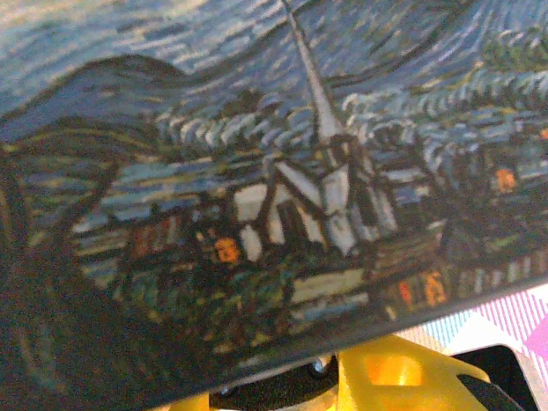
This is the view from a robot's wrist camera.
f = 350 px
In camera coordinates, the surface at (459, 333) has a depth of 66.3cm.
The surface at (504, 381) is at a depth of 15.7cm.
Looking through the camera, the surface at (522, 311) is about 63.3cm away.
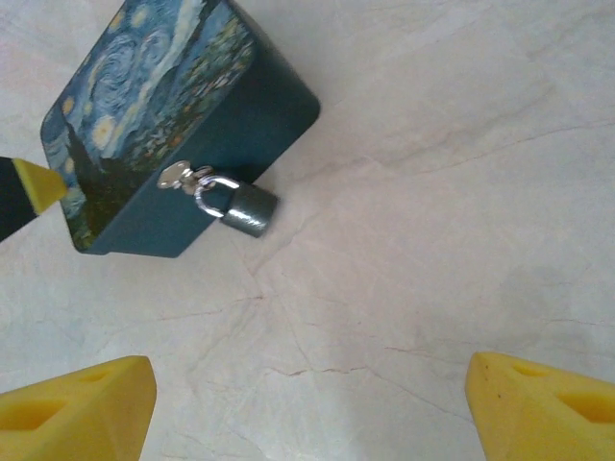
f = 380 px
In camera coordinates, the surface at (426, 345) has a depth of 19.7cm.
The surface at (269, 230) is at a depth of 25.7cm.
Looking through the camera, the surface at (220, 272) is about 27.4cm away.
